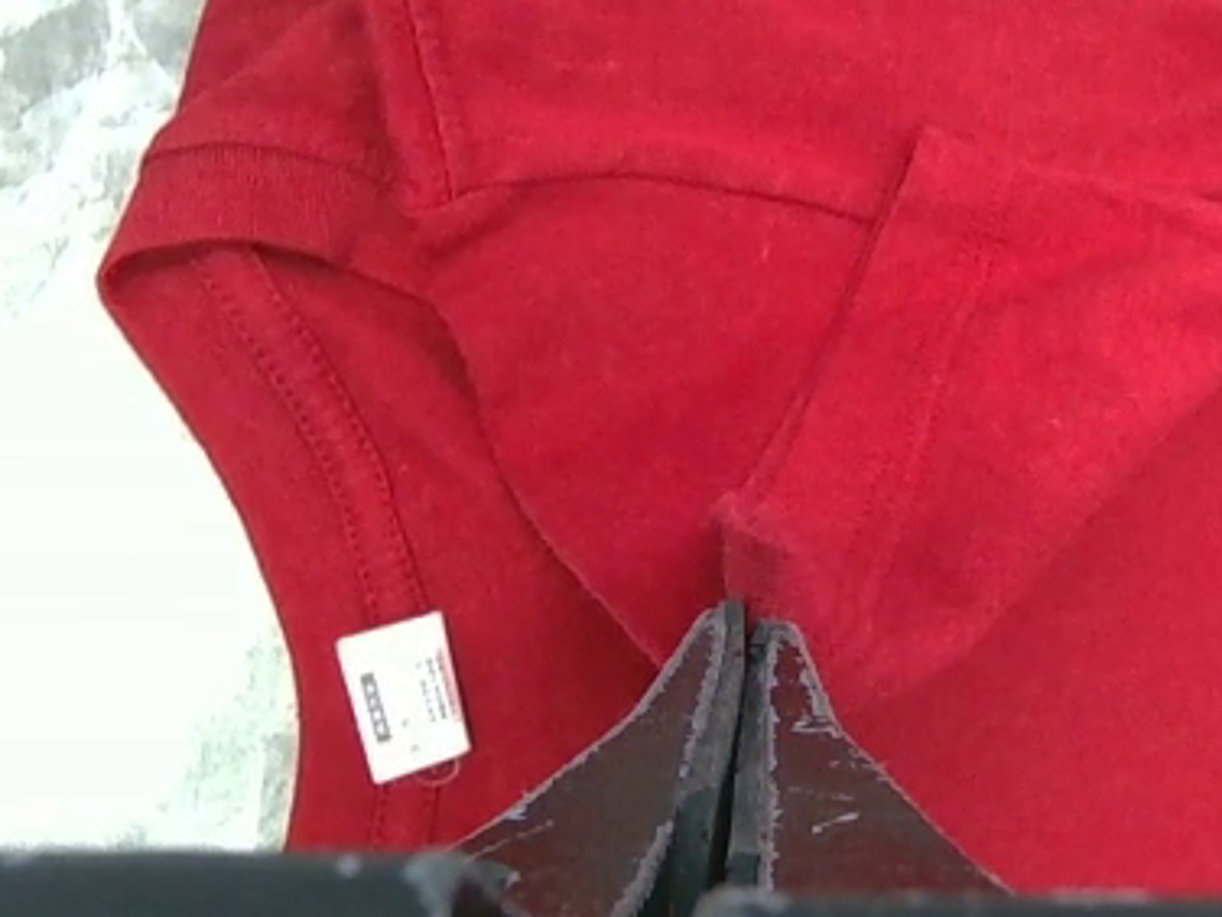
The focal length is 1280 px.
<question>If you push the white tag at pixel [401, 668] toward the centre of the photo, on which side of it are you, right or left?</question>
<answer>left</answer>
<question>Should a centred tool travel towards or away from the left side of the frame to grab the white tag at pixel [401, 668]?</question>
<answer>towards</answer>
